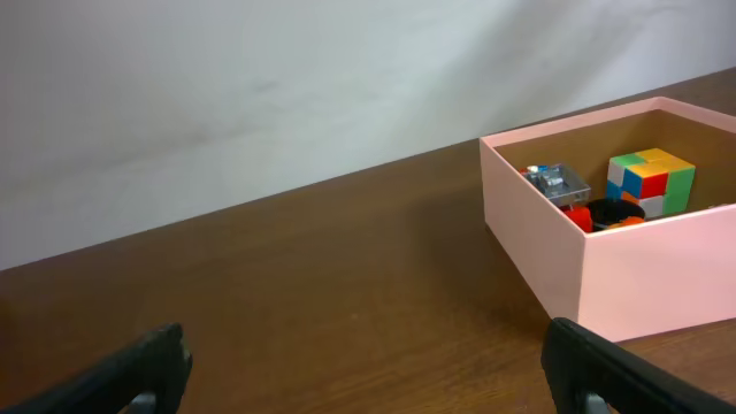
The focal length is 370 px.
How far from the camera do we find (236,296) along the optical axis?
1.350ft

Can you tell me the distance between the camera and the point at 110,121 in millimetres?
538

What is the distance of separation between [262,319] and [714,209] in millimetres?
360

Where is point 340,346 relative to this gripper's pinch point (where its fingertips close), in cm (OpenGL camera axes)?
(-2.4, -8.5, -22.3)

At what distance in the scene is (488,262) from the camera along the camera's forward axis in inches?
14.56

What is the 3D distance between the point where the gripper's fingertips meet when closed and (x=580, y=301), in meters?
0.204

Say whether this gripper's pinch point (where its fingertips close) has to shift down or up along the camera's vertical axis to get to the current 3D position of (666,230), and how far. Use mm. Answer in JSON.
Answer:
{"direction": "up", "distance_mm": 21}

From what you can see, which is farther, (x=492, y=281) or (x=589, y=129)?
(x=589, y=129)

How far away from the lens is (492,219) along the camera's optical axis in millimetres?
402

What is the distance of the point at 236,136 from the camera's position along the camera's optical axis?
1.902 feet

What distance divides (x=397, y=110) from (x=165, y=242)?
0.417m

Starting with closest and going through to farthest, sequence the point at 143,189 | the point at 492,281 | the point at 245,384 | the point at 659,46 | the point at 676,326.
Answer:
the point at 676,326
the point at 245,384
the point at 492,281
the point at 143,189
the point at 659,46

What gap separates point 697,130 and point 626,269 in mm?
212

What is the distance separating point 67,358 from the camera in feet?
1.256

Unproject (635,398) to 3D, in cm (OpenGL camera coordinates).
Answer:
(4.6, -3.3, -6.4)

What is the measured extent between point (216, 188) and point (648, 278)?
0.575 m

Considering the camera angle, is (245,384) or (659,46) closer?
(245,384)

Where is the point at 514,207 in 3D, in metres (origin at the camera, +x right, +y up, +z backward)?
(0.128, 0.001, -0.330)

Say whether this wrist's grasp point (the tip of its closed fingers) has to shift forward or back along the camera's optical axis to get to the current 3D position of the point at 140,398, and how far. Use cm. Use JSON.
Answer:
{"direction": "back", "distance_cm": 1.8}

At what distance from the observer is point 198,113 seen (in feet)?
1.821

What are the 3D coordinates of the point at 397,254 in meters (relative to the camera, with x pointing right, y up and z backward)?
(0.031, -0.052, -0.415)

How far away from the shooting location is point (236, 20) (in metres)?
0.510

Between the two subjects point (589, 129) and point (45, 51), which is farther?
point (45, 51)

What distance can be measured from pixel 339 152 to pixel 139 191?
32.5cm

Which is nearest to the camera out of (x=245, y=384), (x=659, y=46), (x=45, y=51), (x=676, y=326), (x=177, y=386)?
(x=177, y=386)

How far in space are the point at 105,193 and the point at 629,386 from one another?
2.284ft

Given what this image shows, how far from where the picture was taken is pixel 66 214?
23.05 inches
